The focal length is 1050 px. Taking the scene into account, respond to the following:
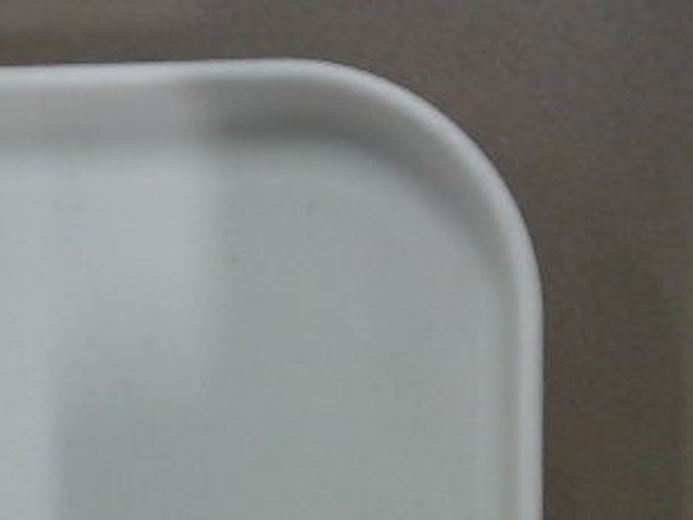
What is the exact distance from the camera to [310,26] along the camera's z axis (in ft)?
0.495

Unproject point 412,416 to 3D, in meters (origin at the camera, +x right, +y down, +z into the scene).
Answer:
(0.009, 0.022, 0.146)

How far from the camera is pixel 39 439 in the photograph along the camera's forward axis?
15.1 centimetres

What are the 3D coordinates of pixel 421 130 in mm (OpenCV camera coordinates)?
(10, -18, 144)

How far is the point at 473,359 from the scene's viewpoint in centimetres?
14.5

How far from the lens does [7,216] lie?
152 millimetres

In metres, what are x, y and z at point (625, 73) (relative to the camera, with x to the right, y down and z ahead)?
(0.039, -0.026, 0.143)

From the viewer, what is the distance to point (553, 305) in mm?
146

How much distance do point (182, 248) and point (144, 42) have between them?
3.2 centimetres

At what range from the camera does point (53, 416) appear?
0.151 metres

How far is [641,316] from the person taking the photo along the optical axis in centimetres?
14.4

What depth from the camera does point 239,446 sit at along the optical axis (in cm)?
14.8

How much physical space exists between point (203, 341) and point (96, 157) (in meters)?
0.030

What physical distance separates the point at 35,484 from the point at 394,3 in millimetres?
85

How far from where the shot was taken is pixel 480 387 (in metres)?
0.145

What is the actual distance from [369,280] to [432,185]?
0.016 metres

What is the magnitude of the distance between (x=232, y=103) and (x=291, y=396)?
0.136ft

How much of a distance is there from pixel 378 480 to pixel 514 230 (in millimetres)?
40
